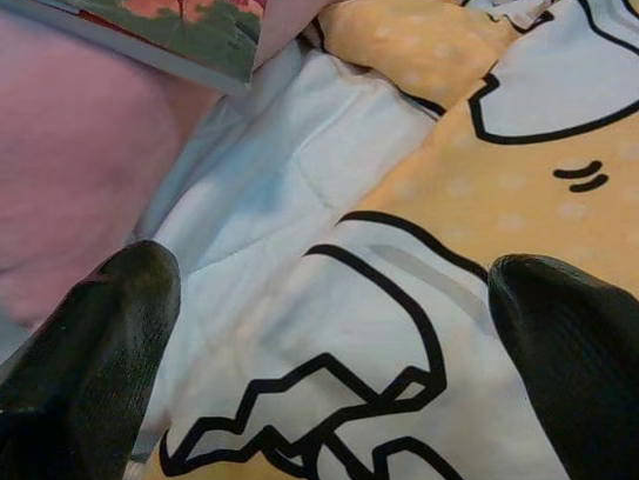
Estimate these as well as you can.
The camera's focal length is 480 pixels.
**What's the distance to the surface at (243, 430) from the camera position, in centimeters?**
19.7 centimeters

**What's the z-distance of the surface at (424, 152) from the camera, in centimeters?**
24.8 centimeters

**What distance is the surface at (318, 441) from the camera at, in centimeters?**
19.4 centimeters

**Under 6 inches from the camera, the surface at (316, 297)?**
no

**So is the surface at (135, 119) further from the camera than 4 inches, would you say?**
yes

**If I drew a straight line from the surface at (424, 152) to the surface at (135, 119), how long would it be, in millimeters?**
142 millimeters

